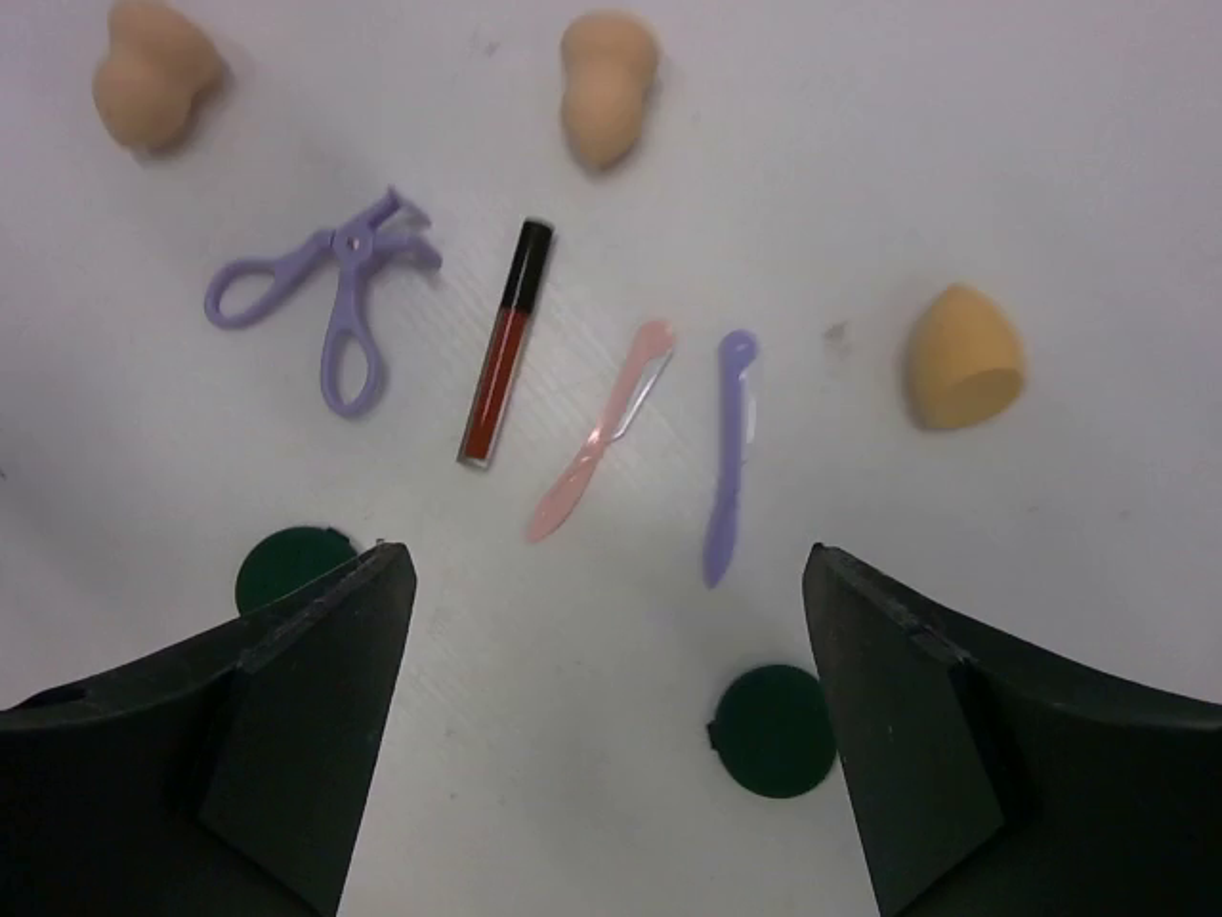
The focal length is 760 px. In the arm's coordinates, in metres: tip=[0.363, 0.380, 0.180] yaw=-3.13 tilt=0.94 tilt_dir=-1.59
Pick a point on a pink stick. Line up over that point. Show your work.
Pink stick: pixel (602, 430)
Going straight down, the gripper lands at: (600, 537)
Gap right in the image ~ 0.002 m
Gap up in the image ~ 0.046 m
Image right, in the arm's axes = (cos(yaw), sin(yaw)) = (cos(-3.13), sin(-3.13)) = (-1.000, -0.012)
Image up, in the arm's axes = (-sin(yaw), cos(yaw)) = (0.012, -1.000)
Move = gap right * image right + gap up * image up = 0.002 * (-1.000, -0.012) + 0.046 * (0.012, -1.000) = (-0.001, -0.046) m
New position = tip + move = (0.363, 0.380) + (-0.001, -0.046) = (0.362, 0.334) m
Length of the move = sqrt((-0.001)**2 + (-0.046)**2) = 0.046 m
Already lined up (within 0.02 m)? 0.046 >= 0.02, so no
